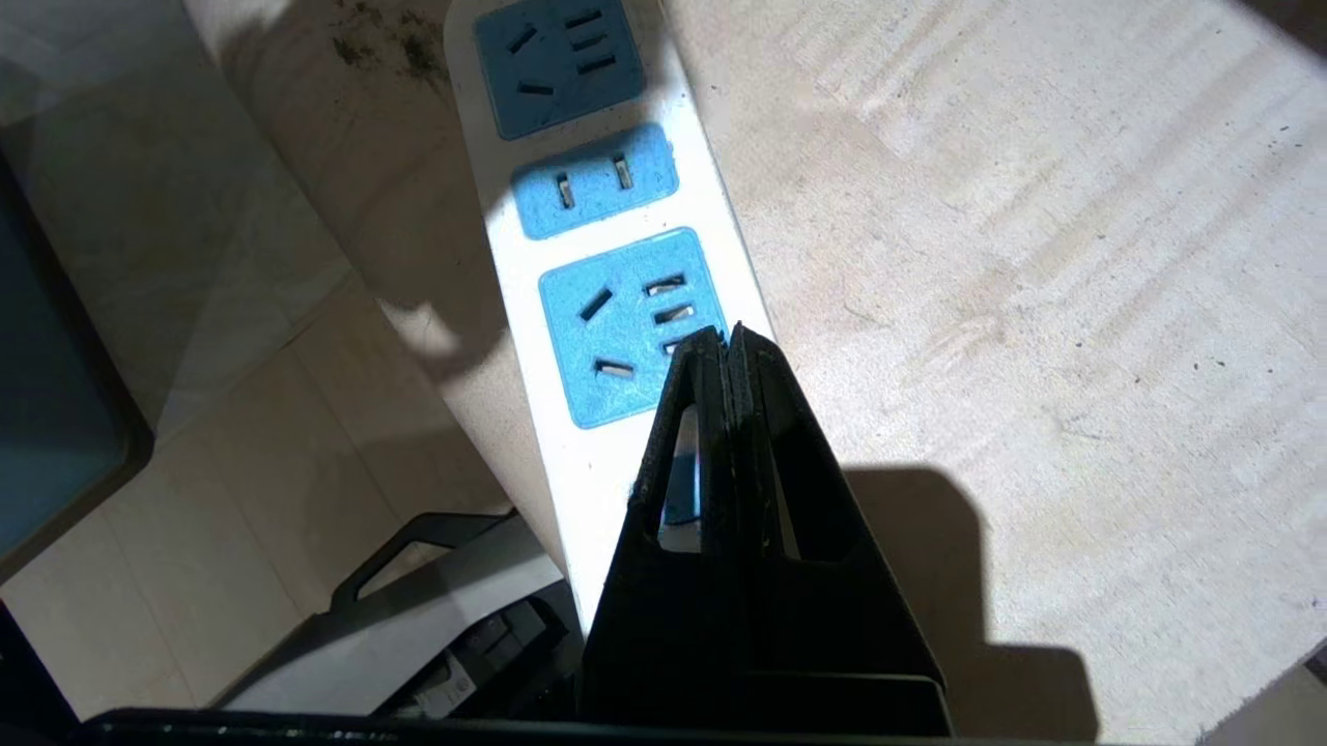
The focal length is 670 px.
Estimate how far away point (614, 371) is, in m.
0.129
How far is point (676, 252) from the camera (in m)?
0.127
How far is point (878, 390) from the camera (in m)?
0.142
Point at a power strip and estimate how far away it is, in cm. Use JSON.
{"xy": [615, 236], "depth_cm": 13.0}
